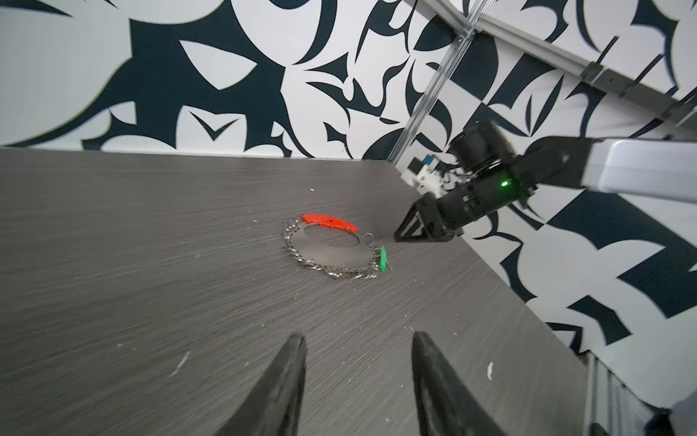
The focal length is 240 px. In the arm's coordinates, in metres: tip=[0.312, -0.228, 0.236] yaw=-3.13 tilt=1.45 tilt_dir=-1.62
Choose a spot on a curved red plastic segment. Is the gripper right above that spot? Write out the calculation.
Curved red plastic segment: at (330, 221)
Going straight down, the gripper lands: below the picture
Gap right in the picture ~ 0.047 m
Gap up in the picture ~ 0.344 m
Picture right, in the arm's axes = (cos(yaw), sin(yaw)) = (cos(-3.13), sin(-3.13)) = (-1.000, -0.012)
Picture up, in the arm's axes = (-sin(yaw), cos(yaw)) = (0.012, -1.000)
Move = gap right * picture right + gap up * picture up = 0.047 * (-1.000, -0.012) + 0.344 * (0.012, -1.000) = (-0.043, -0.345) m
Goal = tip + move = (0.312, -0.228) + (-0.043, -0.345) = (0.269, -0.573) m
Distance to move = sqrt((-0.043)**2 + (-0.345)**2) = 0.348 m
Lined up (within 0.02 m)? 0.348 >= 0.02, so no
